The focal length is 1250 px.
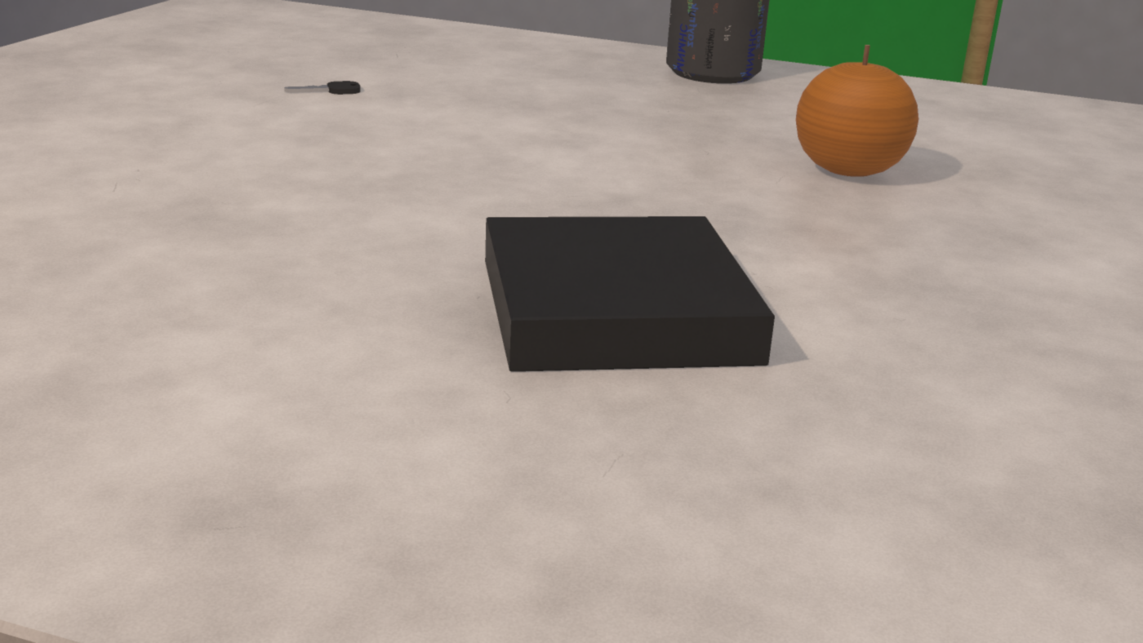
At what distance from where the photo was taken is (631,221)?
525mm

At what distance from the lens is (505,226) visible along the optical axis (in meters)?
0.51

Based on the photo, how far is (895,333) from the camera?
48.7 cm

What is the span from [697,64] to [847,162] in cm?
21.2

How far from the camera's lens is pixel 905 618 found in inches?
12.84

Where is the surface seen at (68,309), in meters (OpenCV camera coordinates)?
(-0.188, -0.004, 0.469)

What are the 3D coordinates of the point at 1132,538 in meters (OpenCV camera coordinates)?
(0.164, 0.063, 0.365)

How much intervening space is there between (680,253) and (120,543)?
24.3 centimetres

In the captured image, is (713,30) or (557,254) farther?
(713,30)

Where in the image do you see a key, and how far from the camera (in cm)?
(330,87), 76.2 cm

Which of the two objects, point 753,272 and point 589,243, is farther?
point 753,272

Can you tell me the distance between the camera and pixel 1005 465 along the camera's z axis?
40.0 centimetres

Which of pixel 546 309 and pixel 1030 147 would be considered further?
pixel 1030 147

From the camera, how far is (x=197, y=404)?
1.343 ft

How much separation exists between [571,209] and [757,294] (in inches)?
6.23

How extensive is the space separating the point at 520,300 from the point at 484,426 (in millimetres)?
58

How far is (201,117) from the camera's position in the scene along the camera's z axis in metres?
0.70

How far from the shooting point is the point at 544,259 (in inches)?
18.98
